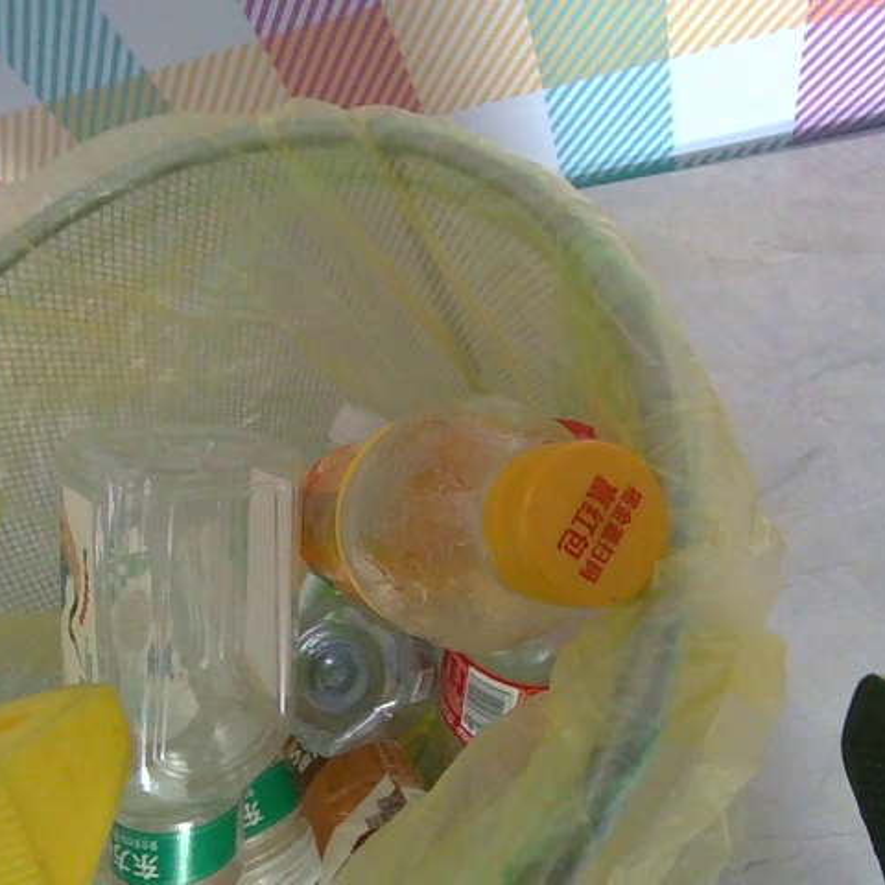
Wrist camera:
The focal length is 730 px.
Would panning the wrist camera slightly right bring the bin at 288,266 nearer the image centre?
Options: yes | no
no
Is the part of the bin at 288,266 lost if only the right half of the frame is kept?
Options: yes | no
yes
